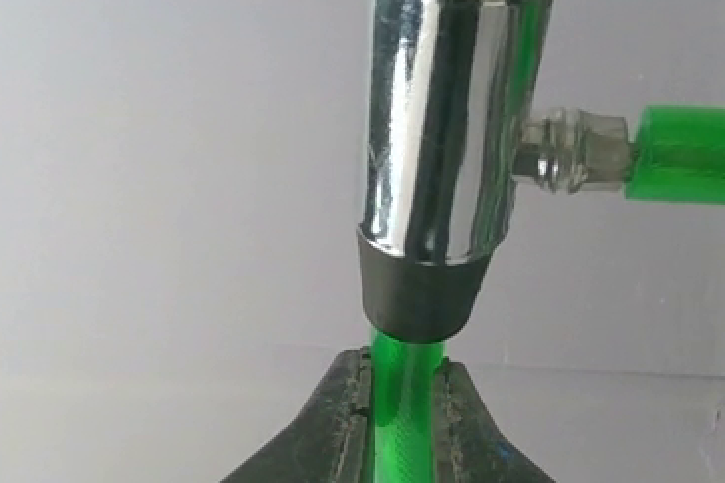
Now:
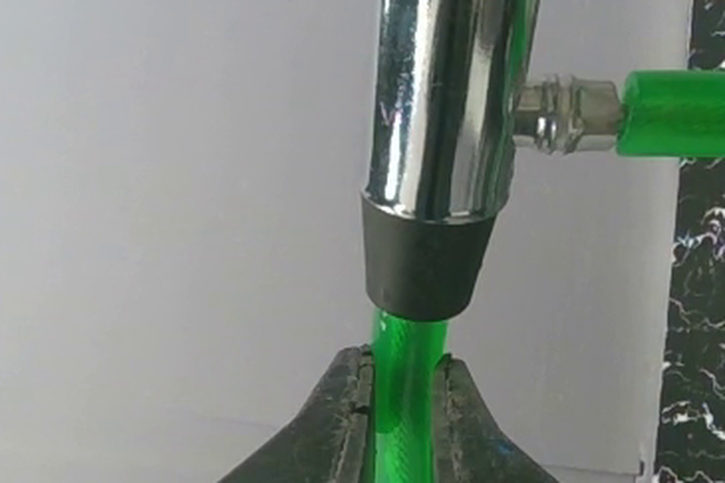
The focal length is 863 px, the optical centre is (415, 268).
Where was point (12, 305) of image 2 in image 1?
[86, 247]
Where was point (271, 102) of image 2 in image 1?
[329, 7]
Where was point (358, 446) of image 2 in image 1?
on the gripper
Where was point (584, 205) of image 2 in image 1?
[681, 90]
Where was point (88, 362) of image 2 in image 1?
[168, 299]
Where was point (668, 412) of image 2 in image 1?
out of view
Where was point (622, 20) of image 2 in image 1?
out of view
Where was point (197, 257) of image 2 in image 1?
[267, 182]
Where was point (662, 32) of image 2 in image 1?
out of view
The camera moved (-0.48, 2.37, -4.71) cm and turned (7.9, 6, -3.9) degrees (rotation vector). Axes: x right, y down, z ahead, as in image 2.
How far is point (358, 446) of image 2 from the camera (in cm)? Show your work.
Same point in image 1: it moves with the camera, so can't triangulate
Depth ~ 10.0 cm
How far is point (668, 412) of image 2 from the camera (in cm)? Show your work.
Same point in image 1: out of view, so can't triangulate
Depth ~ 78.1 cm
